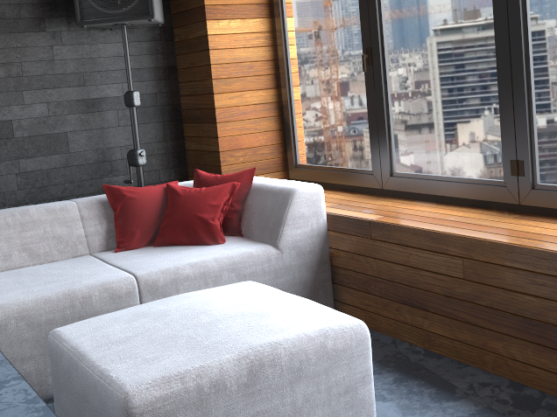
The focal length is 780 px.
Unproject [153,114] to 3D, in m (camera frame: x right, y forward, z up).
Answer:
(-0.81, 5.04, 0.61)

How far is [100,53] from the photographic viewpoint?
483cm

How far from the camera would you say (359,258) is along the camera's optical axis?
3.66 m

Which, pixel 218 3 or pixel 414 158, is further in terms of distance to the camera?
pixel 218 3

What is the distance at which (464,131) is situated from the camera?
3575mm

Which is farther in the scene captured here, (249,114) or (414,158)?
(249,114)

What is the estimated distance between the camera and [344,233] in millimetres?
3740

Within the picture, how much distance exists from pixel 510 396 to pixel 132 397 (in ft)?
4.68

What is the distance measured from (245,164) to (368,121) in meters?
0.98

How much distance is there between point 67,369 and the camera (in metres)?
2.47

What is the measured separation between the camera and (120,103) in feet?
16.2

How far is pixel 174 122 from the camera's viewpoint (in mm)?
5127

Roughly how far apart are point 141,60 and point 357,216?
2064mm

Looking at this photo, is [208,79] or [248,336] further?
[208,79]

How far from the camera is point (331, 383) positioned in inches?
92.8

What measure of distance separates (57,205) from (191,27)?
5.03ft

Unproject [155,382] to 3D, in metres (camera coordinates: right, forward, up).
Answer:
(-0.32, 2.10, -0.46)

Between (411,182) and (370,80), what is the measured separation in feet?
1.96

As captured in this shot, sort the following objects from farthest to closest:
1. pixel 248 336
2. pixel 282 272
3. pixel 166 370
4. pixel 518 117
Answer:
pixel 282 272 → pixel 518 117 → pixel 248 336 → pixel 166 370

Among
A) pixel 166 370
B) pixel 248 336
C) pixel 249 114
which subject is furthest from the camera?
pixel 249 114

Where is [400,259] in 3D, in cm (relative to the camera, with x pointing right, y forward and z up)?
(53, 339, -22)

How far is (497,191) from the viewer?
3.44 m

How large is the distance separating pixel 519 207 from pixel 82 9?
266 centimetres
